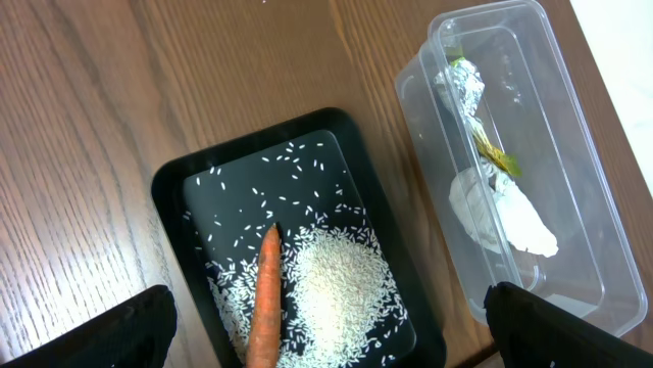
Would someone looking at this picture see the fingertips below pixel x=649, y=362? no
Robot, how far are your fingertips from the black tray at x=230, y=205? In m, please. 0.23 m
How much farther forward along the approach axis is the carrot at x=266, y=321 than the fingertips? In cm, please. 13 cm
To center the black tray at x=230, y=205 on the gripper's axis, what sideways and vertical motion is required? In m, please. 0.09 m left / 0.08 m down
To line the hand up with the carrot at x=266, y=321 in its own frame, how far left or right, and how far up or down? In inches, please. 2 in left / 6 in down
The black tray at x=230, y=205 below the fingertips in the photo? no
